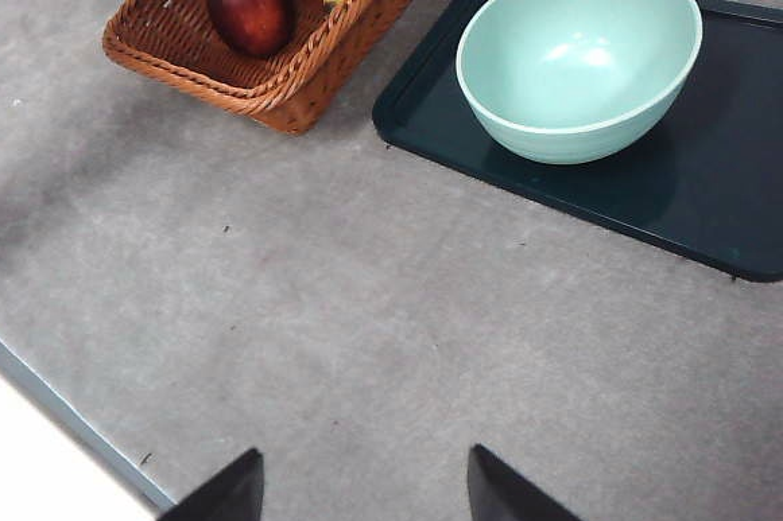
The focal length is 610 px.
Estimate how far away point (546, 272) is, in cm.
32.9
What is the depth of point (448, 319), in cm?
33.4
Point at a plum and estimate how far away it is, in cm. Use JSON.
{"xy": [252, 20], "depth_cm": 42.8}
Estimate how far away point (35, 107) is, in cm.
54.0
